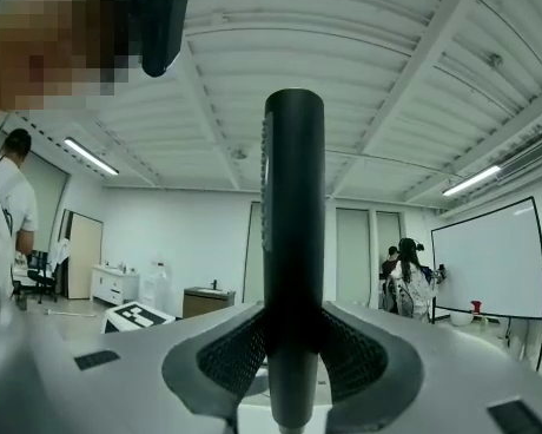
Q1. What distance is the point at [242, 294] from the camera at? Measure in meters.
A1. 3.76 meters

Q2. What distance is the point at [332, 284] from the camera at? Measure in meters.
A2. 3.63 meters

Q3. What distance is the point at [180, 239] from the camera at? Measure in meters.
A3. 4.03 meters

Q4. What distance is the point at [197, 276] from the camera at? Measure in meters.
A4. 3.85 meters

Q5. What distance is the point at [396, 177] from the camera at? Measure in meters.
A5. 3.02 meters

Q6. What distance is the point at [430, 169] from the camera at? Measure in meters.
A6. 2.22 meters

